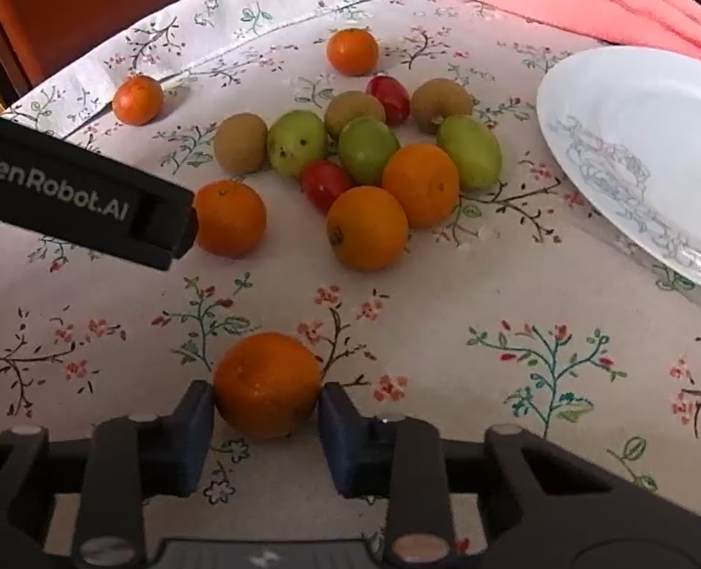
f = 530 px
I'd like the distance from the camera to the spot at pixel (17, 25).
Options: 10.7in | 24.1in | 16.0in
10.7in

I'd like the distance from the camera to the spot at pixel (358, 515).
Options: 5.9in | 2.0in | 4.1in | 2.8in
5.9in

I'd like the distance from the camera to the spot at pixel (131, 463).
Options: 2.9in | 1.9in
2.9in

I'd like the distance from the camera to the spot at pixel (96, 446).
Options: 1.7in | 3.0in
3.0in

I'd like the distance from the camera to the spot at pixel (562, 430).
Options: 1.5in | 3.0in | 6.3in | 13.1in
6.3in

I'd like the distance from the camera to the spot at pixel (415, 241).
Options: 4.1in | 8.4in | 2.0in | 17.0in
8.4in

